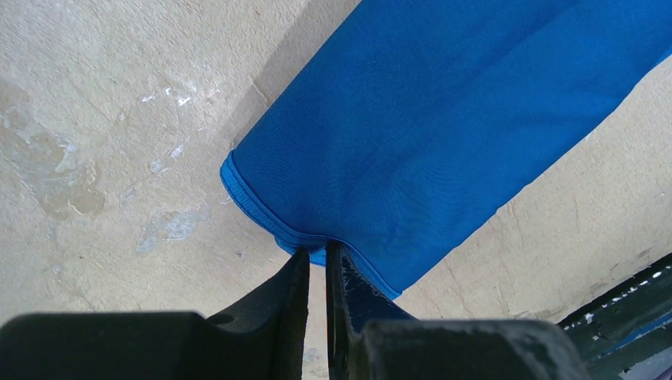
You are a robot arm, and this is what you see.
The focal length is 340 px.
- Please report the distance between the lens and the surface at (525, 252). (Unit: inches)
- approximately 7.9 inches
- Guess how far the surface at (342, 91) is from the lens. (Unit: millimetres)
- approximately 106 millimetres
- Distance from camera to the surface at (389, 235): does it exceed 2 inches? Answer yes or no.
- yes
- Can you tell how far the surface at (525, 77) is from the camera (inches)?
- approximately 4.5 inches
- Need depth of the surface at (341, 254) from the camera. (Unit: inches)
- approximately 5.1 inches
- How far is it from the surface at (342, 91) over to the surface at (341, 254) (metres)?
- approximately 0.060 metres
